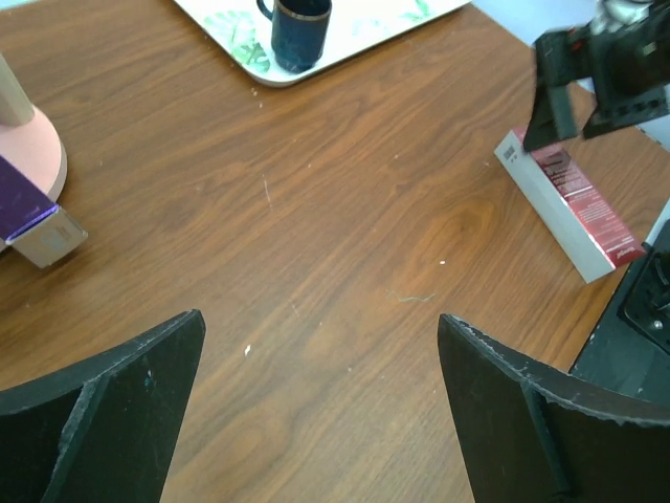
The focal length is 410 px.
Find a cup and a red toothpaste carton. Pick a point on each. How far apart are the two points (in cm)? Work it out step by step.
Cup: pixel (298, 20), depth ~ 42.7 cm
Red toothpaste carton: pixel (599, 243), depth ~ 43.1 cm
Gap across the image ~ 39.7 cm
Depth gap = 43.1 - 42.7 = 0.4 cm
Straight-line distance = sqrt(gap across the image**2 + depth gap**2) = sqrt(39.7**2 + 0.4**2) = 39.7 cm
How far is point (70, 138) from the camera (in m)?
0.40
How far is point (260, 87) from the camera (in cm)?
48.1
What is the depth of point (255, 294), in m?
0.36
